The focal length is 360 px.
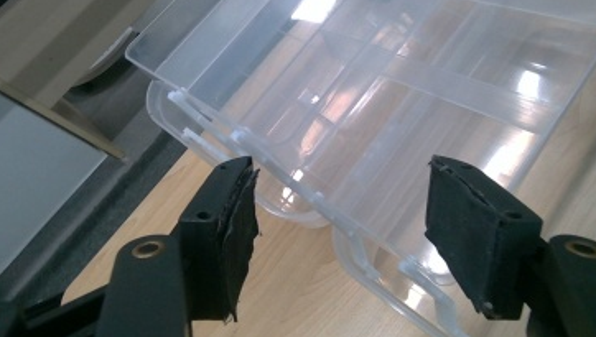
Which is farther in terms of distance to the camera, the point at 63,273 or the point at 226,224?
the point at 63,273

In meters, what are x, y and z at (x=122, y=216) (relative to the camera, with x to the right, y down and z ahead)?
(-0.635, 0.173, 1.306)

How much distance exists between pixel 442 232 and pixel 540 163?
25.8cm

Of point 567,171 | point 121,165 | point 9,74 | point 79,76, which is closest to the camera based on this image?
point 567,171

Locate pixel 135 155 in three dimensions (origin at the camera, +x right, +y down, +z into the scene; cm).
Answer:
(-64.2, -5.2, 142.5)

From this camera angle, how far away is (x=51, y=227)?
4.383 ft

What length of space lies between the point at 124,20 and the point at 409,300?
51.86 inches

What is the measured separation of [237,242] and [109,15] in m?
1.369

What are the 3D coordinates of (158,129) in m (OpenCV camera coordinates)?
(-0.560, -0.159, 1.445)

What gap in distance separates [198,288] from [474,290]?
61mm

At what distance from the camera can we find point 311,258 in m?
0.332

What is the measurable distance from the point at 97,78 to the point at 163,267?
80.03 inches

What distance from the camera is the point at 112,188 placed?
1391 mm

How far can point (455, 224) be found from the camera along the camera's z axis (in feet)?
0.288

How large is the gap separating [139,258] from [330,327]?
0.268m

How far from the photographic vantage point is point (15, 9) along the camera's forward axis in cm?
101.9

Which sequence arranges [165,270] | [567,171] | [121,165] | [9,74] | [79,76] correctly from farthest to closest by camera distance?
1. [121,165]
2. [79,76]
3. [9,74]
4. [567,171]
5. [165,270]

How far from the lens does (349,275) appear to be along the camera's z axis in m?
0.309

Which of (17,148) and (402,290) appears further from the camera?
(17,148)

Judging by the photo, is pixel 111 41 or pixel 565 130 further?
pixel 111 41

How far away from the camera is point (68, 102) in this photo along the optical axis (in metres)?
1.738

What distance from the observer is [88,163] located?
1.340 metres

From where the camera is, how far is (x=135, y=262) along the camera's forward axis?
64 millimetres
